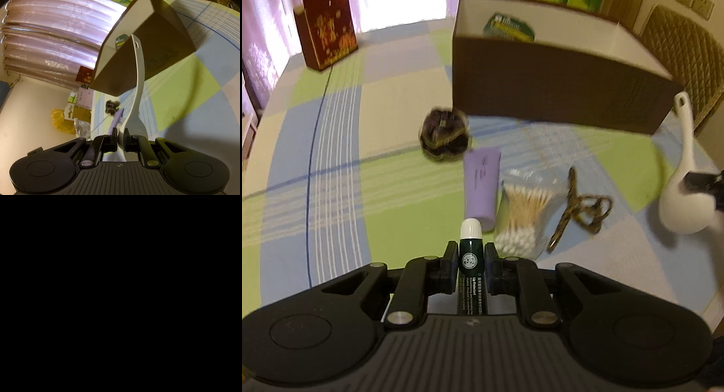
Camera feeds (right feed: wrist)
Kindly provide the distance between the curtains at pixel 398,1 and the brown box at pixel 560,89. ~129.2 cm
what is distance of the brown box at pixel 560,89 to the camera Close to 26.9 cm.
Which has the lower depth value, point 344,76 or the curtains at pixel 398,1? Point 344,76 is nearer the lens.
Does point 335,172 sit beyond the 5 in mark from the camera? yes
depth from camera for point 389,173 It's 25.7 cm away.
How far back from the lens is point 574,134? Depth: 31.5 cm.
